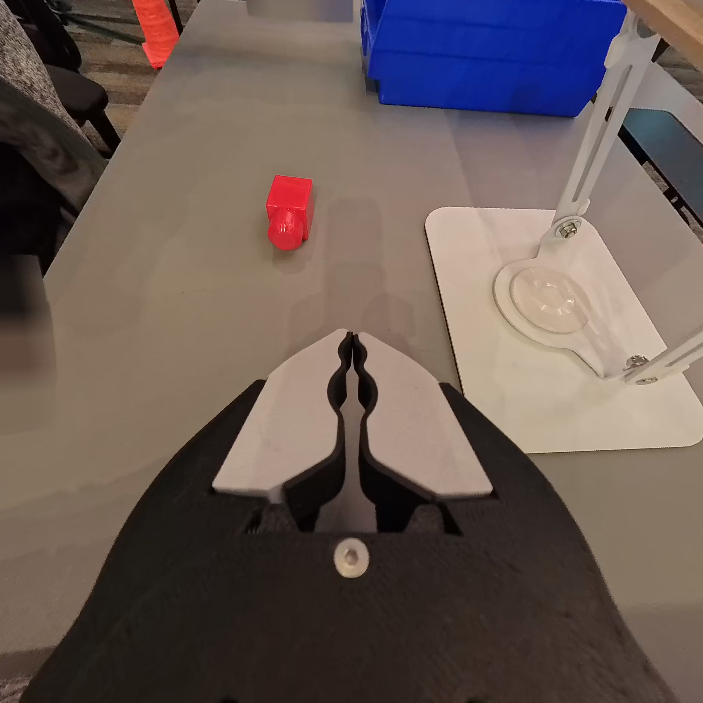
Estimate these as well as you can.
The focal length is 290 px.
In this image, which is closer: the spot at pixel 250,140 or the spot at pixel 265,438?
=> Closer: the spot at pixel 265,438
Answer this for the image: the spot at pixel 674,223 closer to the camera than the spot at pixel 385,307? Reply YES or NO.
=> NO
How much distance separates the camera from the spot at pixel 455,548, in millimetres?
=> The camera is 52 millimeters from the spot at pixel 455,548.
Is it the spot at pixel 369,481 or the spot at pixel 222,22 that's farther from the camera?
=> The spot at pixel 222,22 is more distant.
